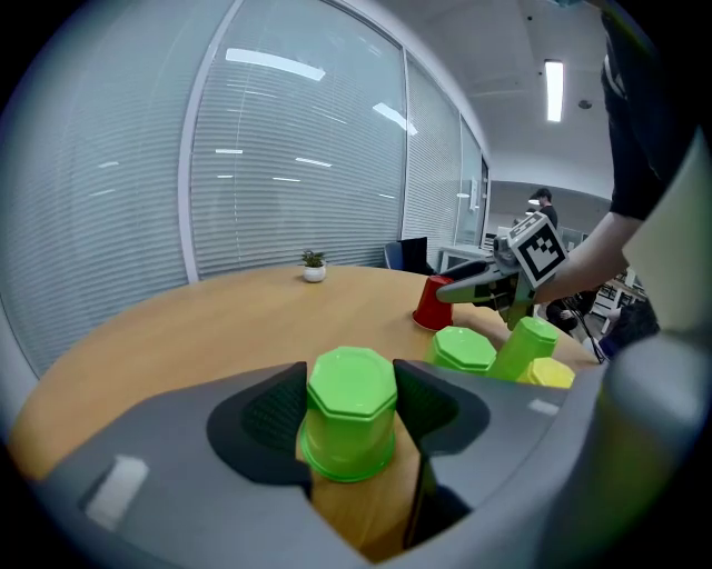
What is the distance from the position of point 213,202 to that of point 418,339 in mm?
671

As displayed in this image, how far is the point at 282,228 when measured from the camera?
1.950ft

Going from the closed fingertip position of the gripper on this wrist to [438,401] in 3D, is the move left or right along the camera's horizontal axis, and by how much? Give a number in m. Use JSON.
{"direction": "right", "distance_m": 0.026}

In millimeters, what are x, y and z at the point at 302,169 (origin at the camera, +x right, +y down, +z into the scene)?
(-207, -444, 569)

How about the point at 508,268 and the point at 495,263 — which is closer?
the point at 508,268

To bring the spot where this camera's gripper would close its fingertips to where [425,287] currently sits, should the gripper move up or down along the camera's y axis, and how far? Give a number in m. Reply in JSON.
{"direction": "up", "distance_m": 0.045}

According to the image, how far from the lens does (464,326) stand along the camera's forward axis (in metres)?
0.27

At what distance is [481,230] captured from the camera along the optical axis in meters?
2.81

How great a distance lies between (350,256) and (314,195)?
0.35 metres

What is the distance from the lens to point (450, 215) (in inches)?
60.30

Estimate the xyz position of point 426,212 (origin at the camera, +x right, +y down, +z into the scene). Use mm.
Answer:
(566, -551, 1209)

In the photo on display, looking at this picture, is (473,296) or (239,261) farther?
(239,261)

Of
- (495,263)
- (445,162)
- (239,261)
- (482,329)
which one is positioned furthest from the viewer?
(445,162)

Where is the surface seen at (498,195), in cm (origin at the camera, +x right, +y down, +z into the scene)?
(337.6, -205.6, 294.4)

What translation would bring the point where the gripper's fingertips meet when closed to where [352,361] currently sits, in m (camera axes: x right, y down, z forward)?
(-0.009, -0.011, -0.025)

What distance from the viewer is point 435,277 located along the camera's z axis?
0.27 m

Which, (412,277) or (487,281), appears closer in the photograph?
(487,281)

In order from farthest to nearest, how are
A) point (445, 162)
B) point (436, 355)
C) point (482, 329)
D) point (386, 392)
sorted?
point (445, 162)
point (482, 329)
point (436, 355)
point (386, 392)

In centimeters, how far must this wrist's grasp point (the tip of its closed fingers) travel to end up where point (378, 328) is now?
15.2

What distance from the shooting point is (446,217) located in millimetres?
1494

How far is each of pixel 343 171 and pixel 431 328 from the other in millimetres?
742

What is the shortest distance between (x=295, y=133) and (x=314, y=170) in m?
0.17

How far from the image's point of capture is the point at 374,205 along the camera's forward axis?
2.805 feet

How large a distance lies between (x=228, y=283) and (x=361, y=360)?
1.609 feet

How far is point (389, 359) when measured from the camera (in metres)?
0.19

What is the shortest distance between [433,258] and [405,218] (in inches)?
25.37

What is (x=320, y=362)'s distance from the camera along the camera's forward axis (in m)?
0.08
